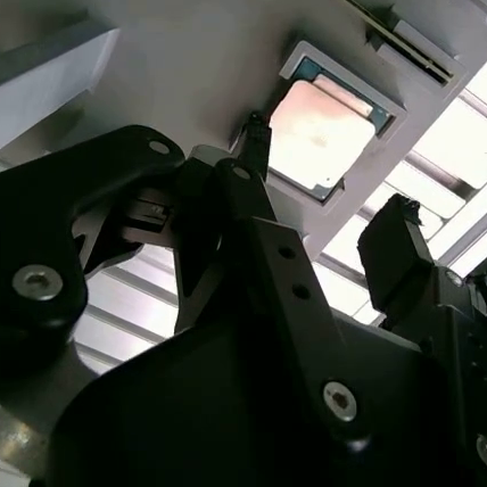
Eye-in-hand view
- Looking at this photo, what's the depth of the cpu?
A. 203 millimeters
B. 121 millimeters
C. 341 millimeters
- A.
- To grasp the cpu, what opening width is needed?
A. 24 millimeters
B. 43 millimeters
- B.
